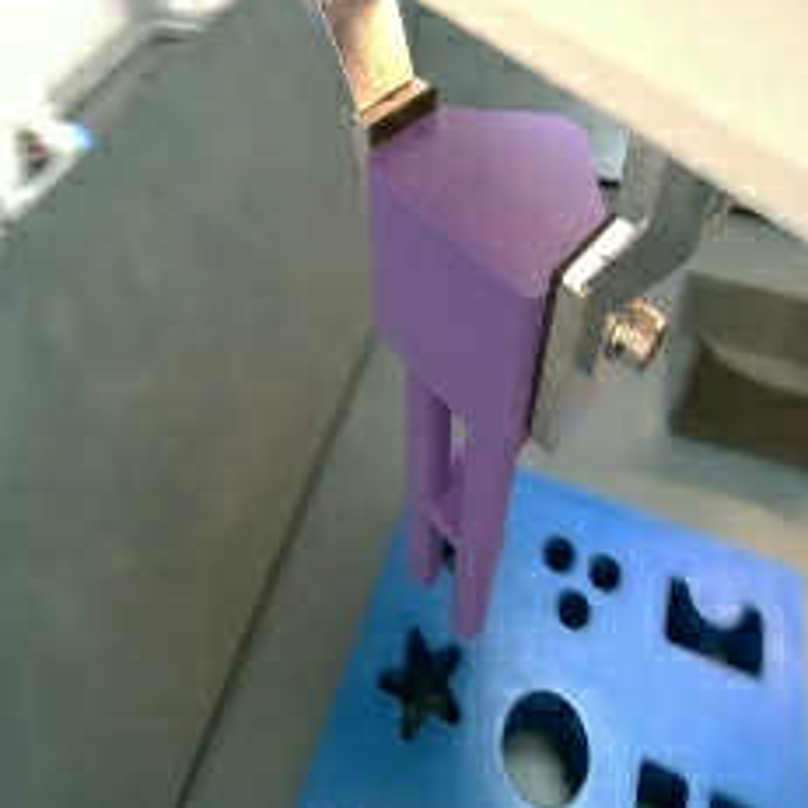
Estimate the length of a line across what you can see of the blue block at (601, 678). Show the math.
True size ≈ 23.7 cm
Endpoints: (344, 678), (806, 678)
Size in pixels = 806 - 344 = 462 px
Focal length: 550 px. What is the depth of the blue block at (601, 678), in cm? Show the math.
Depth = focal length * true size / size in pixels = 550 * 23.7 / 462 = 28.2 cm
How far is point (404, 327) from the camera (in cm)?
15.8
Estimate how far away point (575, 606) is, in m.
0.311
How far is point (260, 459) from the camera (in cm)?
36.8
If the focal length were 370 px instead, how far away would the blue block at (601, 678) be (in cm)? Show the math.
Depth = focal length * true size / size in pixels = 370 * 23.7 / 462 = 19.0 cm
